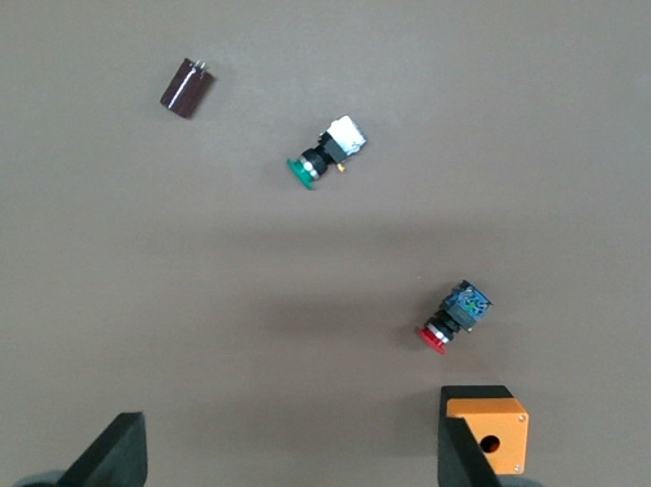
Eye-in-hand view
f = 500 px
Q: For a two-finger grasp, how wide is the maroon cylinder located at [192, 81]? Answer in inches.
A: 1.3 in
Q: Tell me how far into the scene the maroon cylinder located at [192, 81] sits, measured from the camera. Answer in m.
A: 0.481 m
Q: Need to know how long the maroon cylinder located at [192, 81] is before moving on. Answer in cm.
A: 5.5 cm
